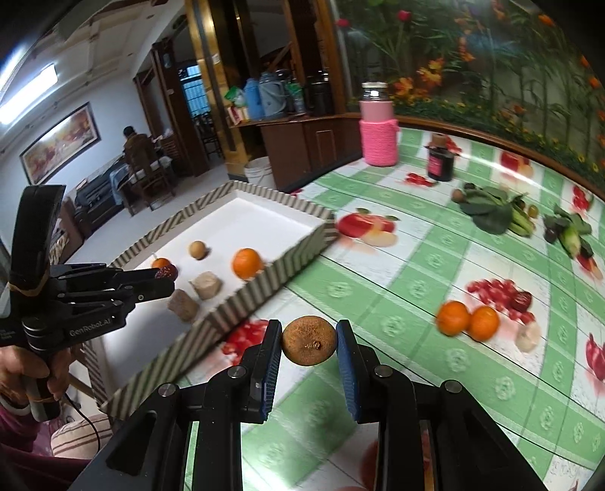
- Using depth, how far is the surface at (133, 332) from the surface at (286, 152)?
- approx 156.1 cm
- Using depth, how far is the surface at (415, 188) from the surface at (126, 218)?
- approx 380.7 cm
- Using depth, how far is the surface at (207, 184) from the surface at (415, 244)?
- approx 311.3 cm
- Can you tell me which is farther away, the surface at (286, 152) or the surface at (133, 332)?
- I'd go with the surface at (286, 152).
- the depth at the surface at (415, 188)?
- 36.4 cm.
- Work out how far the surface at (207, 184) is from the camera's viewpoint.
- 279.8 cm or so.
- Is the camera more than 13 cm away from the surface at (415, 244)? Write 1 for yes and 0 for no.
- 1
